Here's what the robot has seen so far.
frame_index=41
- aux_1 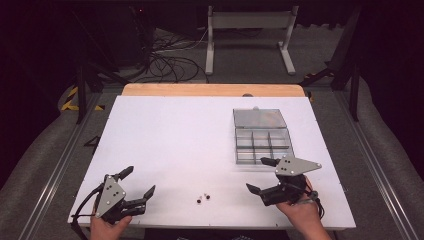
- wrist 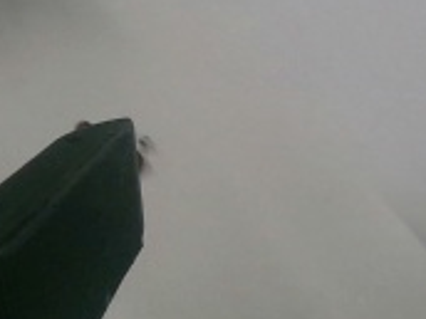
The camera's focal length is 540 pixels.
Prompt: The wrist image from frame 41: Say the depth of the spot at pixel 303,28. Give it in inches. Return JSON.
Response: {"answer_in": 11.9}

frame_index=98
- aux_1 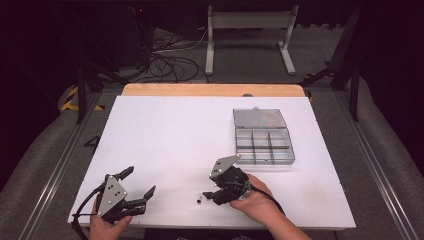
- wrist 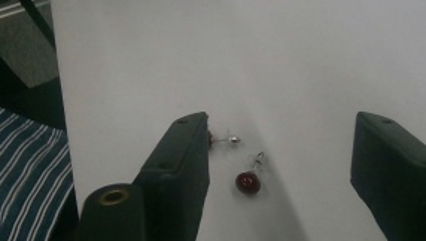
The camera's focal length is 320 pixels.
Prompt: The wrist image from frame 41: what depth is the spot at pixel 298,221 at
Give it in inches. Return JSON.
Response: {"answer_in": 8.8}

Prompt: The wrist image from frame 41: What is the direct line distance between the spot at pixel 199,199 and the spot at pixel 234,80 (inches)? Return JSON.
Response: {"answer_in": 2.9}

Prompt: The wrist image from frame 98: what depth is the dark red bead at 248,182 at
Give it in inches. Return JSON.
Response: {"answer_in": 5.8}

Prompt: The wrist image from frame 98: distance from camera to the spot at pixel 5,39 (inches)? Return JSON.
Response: {"answer_in": 42.7}

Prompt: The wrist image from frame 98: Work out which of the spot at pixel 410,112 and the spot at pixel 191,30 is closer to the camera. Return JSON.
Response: {"answer": "spot at pixel 410,112"}

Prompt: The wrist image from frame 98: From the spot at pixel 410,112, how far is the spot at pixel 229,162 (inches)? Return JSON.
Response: {"answer_in": 3.6}

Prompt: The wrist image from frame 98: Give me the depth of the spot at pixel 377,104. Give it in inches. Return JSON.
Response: {"answer_in": 6.1}

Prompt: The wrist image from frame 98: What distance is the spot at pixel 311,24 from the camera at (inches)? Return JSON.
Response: {"answer_in": 7.0}

